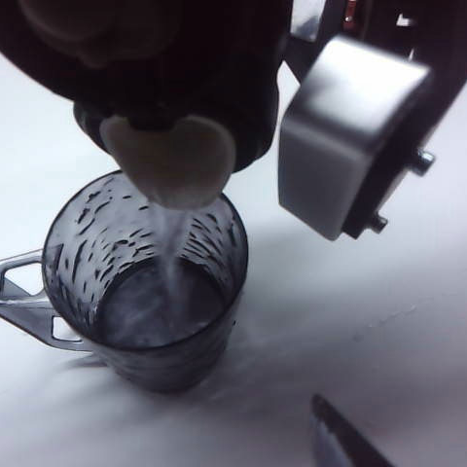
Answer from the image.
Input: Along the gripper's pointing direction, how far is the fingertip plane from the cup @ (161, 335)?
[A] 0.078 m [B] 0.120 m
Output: B
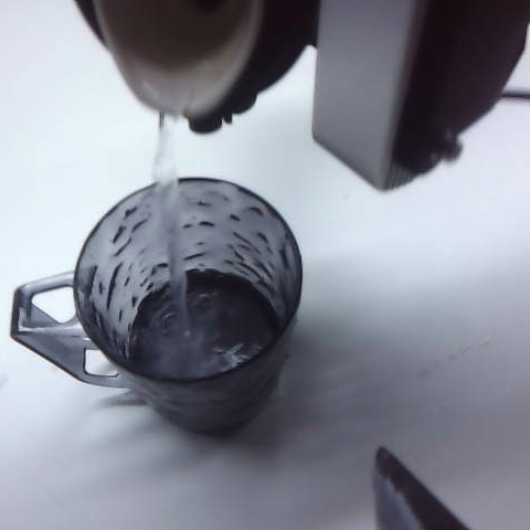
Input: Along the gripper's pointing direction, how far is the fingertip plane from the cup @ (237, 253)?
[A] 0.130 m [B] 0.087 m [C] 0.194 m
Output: A
